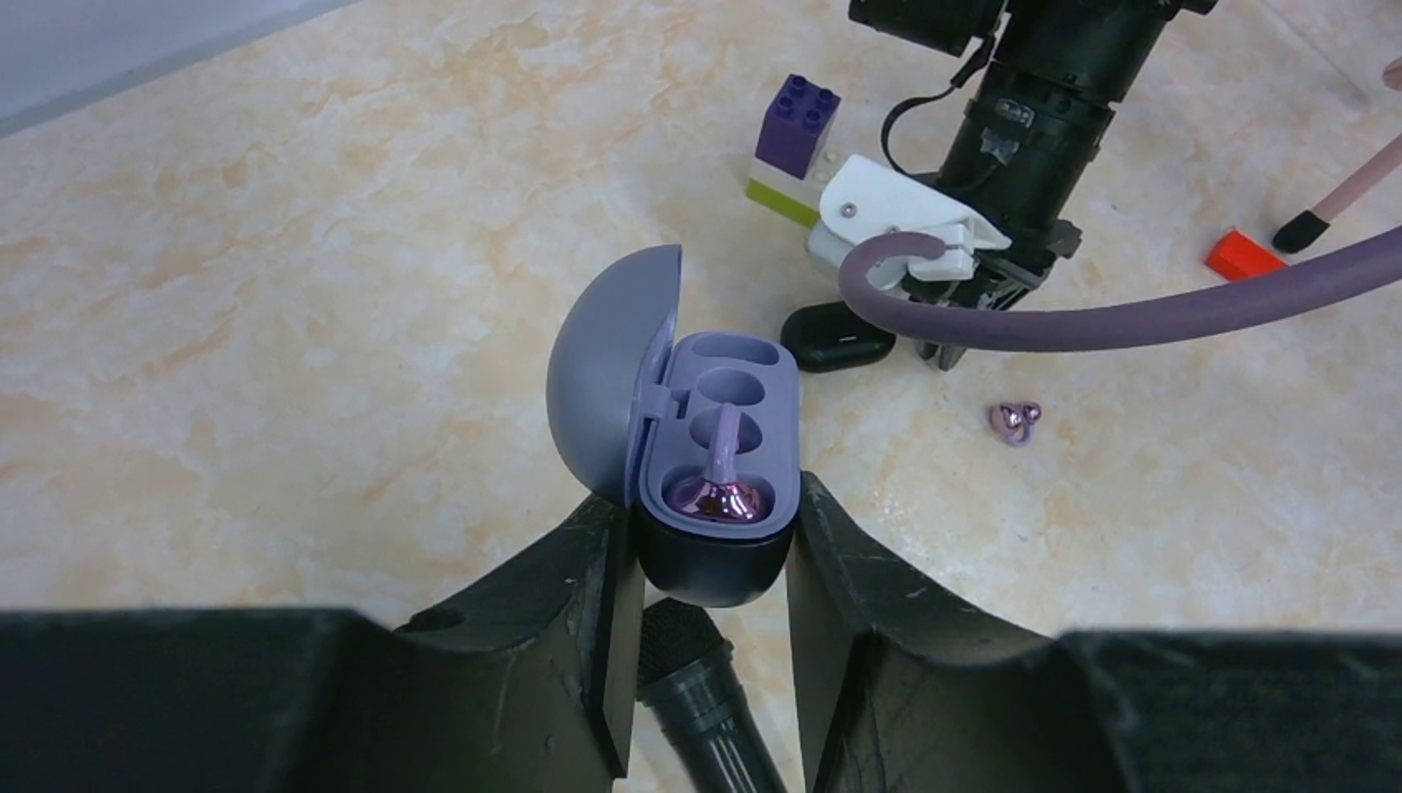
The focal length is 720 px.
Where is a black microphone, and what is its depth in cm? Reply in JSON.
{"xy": [688, 684], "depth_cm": 31.1}
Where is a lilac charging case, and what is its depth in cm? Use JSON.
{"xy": [640, 392], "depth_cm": 12.4}
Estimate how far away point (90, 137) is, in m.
0.425
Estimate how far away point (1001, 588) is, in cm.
38.2
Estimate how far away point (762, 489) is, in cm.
12.1
